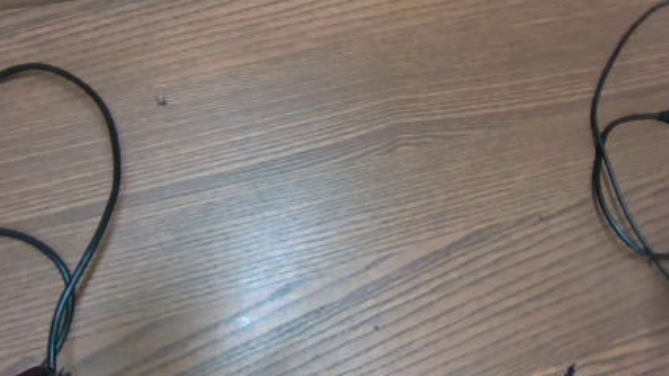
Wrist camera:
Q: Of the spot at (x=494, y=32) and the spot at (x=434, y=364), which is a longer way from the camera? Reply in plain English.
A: The more distant is the spot at (x=494, y=32).
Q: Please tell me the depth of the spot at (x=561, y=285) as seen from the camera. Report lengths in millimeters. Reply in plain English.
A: I'd estimate 423 mm.
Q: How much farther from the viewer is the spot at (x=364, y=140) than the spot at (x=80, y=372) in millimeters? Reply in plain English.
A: The spot at (x=364, y=140) is farther by 94 mm.
